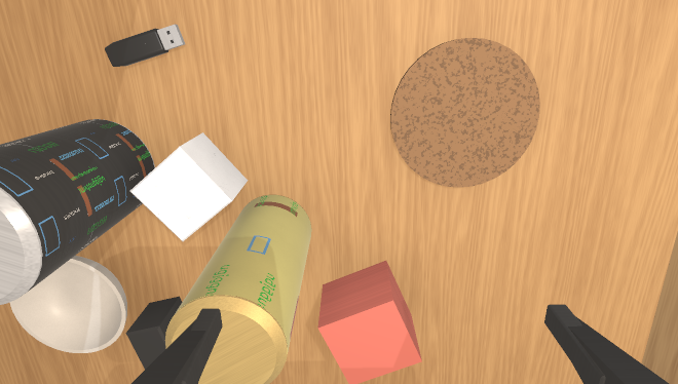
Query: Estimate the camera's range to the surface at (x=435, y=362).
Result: 13.5 in.
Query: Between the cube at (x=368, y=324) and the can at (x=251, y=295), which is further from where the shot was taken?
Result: The cube.
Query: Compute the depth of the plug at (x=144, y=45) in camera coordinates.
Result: 10.2 in.
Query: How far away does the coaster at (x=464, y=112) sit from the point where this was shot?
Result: 10.7 in.
